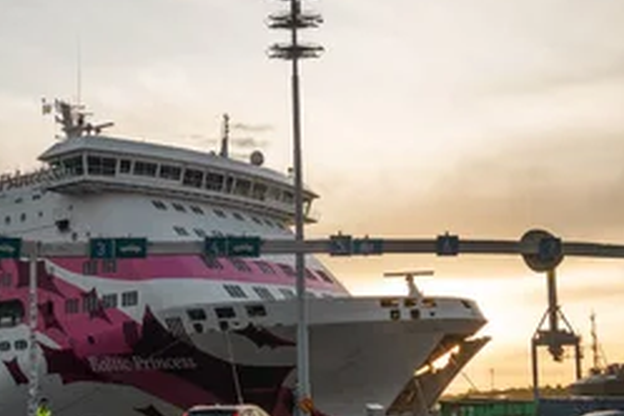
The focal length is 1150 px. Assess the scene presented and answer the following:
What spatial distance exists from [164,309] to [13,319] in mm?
7903

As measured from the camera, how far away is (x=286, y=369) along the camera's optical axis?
3975cm

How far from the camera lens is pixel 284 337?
39006 mm

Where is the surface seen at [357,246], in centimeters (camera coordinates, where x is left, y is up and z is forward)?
(-125, -112, 3273)

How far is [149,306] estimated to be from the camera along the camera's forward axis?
129 feet

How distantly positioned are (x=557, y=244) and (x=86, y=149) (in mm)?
18289

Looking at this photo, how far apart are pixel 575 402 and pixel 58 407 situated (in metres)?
20.7

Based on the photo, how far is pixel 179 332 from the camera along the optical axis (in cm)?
3874

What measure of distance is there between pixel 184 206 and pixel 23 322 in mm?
8063

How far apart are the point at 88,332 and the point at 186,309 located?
4.17 m

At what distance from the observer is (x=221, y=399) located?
4036 cm

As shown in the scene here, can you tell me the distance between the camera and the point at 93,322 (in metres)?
40.2

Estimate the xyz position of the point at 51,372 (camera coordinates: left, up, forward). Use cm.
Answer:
(959, -604, 4128)

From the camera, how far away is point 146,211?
145 ft

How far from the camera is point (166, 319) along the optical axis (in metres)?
38.8

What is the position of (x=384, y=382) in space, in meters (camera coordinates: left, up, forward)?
(-2.64, -6.39, 42.08)

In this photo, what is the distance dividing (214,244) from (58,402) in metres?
13.2

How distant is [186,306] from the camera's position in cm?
3869
